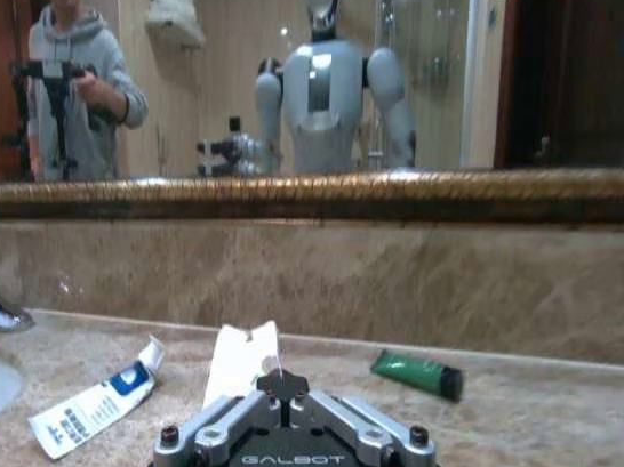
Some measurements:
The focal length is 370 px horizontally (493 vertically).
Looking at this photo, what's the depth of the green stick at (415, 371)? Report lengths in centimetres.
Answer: 42.1
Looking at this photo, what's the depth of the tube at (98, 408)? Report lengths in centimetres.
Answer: 39.2
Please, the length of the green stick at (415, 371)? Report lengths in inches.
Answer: 3.8
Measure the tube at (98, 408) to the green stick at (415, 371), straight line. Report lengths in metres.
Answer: 0.348
